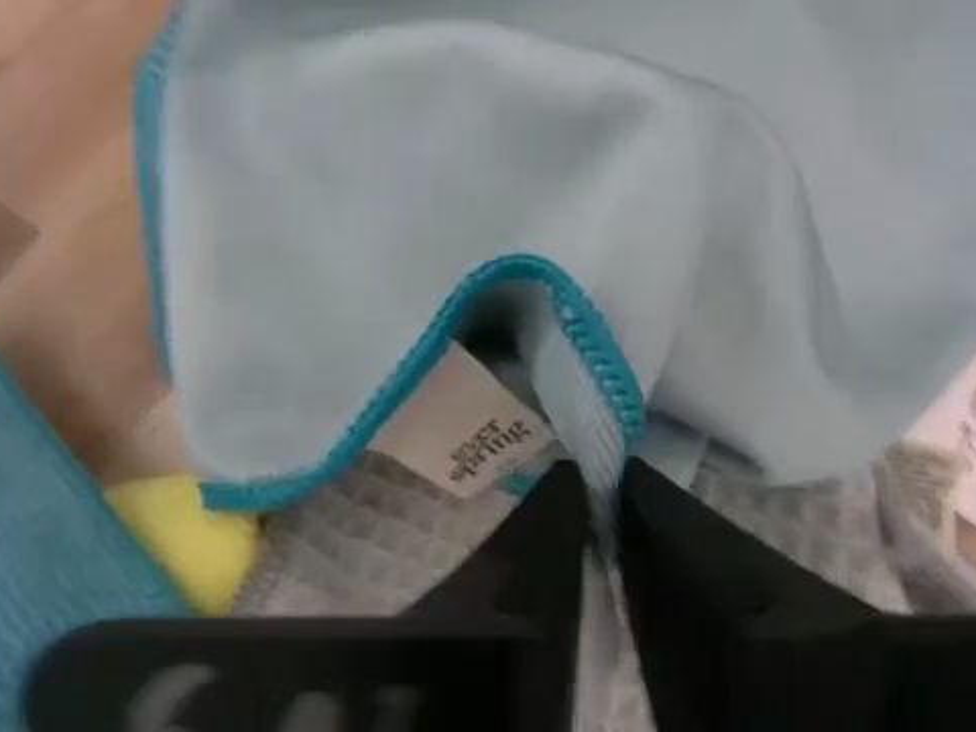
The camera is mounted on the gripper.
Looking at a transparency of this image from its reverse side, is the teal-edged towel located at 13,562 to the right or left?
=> right
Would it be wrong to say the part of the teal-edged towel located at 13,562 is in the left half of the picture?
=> no
